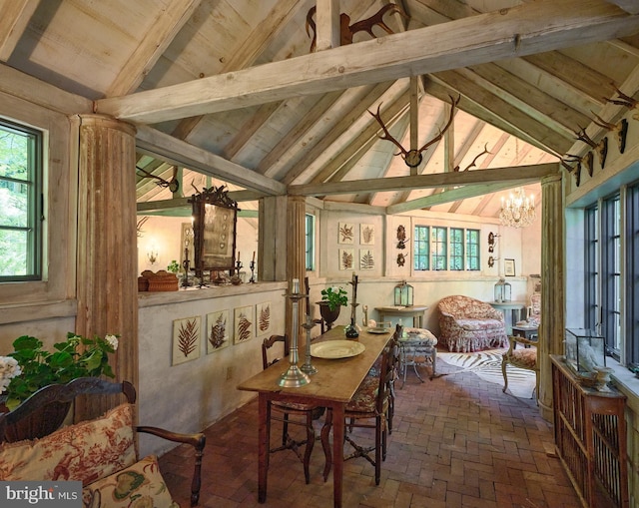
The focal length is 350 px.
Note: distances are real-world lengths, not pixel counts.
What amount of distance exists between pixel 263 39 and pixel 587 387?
379 centimetres

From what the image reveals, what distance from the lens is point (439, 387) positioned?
192 inches

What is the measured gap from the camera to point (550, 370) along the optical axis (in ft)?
12.8

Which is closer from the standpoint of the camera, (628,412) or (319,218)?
(628,412)

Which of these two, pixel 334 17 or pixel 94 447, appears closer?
pixel 94 447

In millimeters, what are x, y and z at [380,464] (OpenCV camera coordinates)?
(515, 1768, 2924)

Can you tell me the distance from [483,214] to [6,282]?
8919 millimetres

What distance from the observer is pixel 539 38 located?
1.66 metres

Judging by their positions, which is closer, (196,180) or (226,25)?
(226,25)

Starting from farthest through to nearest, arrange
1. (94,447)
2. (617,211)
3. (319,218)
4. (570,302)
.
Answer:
(319,218) > (570,302) > (617,211) > (94,447)

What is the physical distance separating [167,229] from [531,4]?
918 cm

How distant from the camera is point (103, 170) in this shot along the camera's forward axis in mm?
2479

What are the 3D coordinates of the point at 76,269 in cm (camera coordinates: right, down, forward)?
(-172, 11, 246)

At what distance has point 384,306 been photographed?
24.8 ft

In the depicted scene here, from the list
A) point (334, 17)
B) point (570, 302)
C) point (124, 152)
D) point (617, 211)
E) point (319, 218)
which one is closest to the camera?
point (334, 17)

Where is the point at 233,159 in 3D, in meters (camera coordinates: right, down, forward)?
(-1.03, -1.13, 4.17)

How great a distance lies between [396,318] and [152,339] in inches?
215

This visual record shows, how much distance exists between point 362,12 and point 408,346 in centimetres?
434

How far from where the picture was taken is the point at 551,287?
3.88 meters

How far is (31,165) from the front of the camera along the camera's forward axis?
2.32 metres

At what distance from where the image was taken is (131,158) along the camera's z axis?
2643 mm

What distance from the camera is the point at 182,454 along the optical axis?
3.14m

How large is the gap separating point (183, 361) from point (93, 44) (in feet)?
8.80
